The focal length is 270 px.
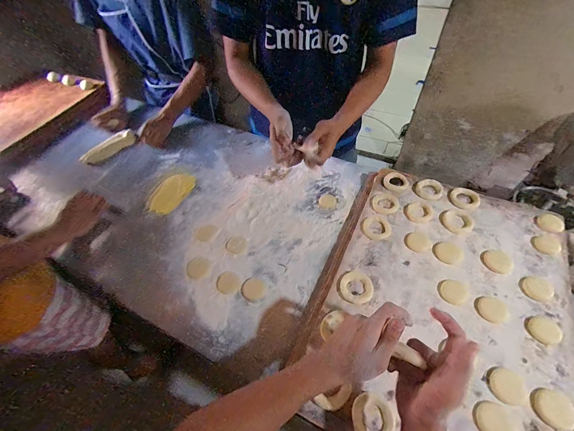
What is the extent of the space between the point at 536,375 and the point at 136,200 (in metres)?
0.95

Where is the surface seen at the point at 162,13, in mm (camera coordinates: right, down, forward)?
(-379, -617, 833)

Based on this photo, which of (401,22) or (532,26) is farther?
(532,26)

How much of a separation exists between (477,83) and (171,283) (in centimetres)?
178.5

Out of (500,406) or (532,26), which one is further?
(532,26)

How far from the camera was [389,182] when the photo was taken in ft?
2.37

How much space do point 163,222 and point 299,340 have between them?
0.47 metres

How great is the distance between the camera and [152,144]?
91.5 cm

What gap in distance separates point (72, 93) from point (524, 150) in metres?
2.22

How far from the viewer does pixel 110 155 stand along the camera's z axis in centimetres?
86.8

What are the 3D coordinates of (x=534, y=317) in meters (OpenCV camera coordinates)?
(0.455, 0.187, 0.501)

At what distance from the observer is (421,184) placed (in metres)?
0.71

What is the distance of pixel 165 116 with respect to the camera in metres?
0.95

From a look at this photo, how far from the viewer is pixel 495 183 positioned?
170.2cm

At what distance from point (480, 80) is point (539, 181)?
60.9cm

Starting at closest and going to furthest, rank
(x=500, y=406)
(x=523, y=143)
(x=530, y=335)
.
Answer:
(x=500, y=406)
(x=530, y=335)
(x=523, y=143)

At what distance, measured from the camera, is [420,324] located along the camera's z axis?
51.4 centimetres

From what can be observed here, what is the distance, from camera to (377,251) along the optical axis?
60.0 cm

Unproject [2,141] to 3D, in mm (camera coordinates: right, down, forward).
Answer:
(-987, -256, 947)

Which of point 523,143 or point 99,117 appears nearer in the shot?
point 99,117

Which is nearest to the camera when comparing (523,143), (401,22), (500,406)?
(500,406)

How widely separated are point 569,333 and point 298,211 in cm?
57.3

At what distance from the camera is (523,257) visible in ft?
1.87
